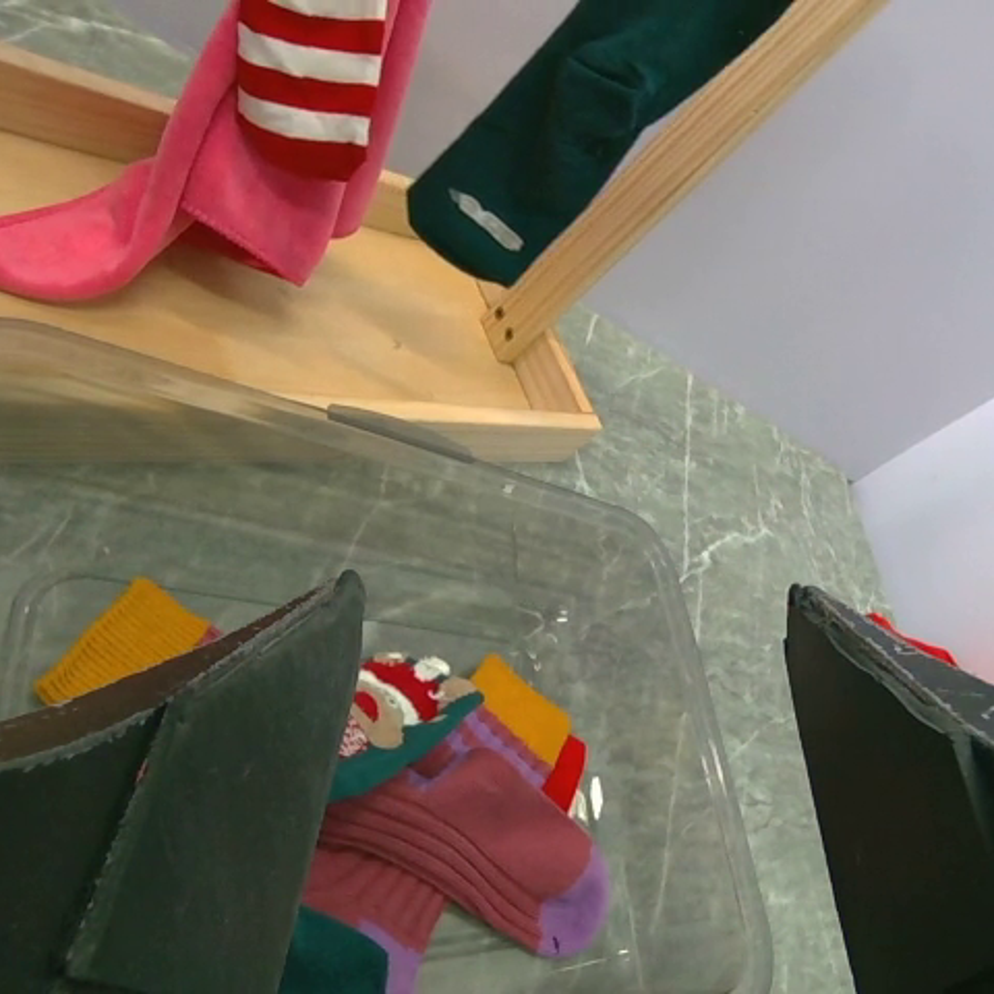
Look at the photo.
Which way should a virtual pan shift the view, left or right, so that the dark teal sock at (330, 957) drifts toward the centre?
left
With x growing to the right, is centre_x minus the dark teal sock at (330, 957)'s x greater than zero?
yes
Which way does the pink sock at (210, 185) travel if it's shoved inward, toward the photo's middle, left or right?
right
